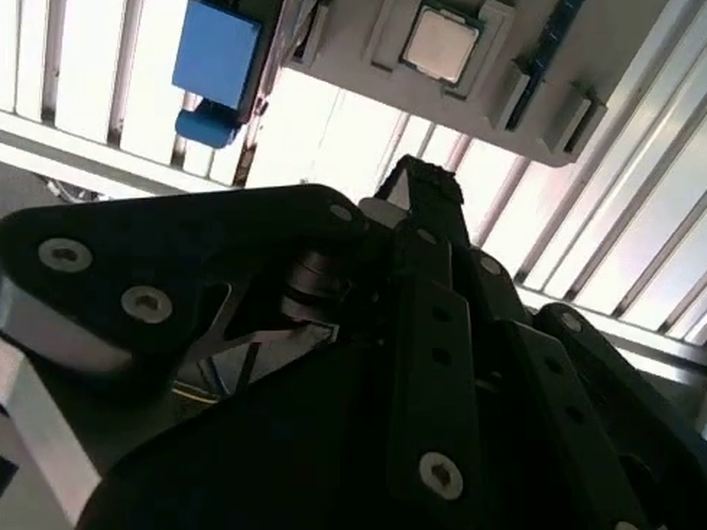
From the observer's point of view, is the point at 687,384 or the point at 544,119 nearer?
the point at 544,119

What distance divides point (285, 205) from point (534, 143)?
25.8 centimetres

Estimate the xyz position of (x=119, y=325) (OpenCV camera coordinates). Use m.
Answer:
(-0.028, 0.007, 0.070)

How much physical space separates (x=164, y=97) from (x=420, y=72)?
15.1 cm

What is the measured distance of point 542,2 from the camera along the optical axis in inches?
11.10

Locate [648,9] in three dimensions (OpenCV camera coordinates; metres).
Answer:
(0.153, -0.133, 0.281)

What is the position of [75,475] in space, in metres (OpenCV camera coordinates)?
(-0.031, 0.024, 0.068)

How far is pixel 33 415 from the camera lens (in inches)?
2.85

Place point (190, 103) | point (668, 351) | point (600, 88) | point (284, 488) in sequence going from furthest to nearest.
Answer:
point (668, 351) → point (190, 103) → point (600, 88) → point (284, 488)

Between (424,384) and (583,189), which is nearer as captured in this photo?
(424,384)

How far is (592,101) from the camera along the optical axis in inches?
11.62

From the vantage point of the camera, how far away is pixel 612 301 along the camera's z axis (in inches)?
15.74

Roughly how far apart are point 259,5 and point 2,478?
3.965ft

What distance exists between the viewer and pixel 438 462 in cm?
6.7

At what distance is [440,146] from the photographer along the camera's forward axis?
0.343 metres

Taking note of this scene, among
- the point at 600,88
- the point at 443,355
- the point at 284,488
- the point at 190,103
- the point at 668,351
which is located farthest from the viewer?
the point at 668,351

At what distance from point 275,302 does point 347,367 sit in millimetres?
28

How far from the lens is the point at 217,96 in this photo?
16.9cm

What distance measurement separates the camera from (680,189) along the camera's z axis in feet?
1.139

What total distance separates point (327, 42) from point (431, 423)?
27.1 centimetres

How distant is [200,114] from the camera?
17.1cm

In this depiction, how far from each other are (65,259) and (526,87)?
10.43 inches

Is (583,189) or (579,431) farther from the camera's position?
(583,189)
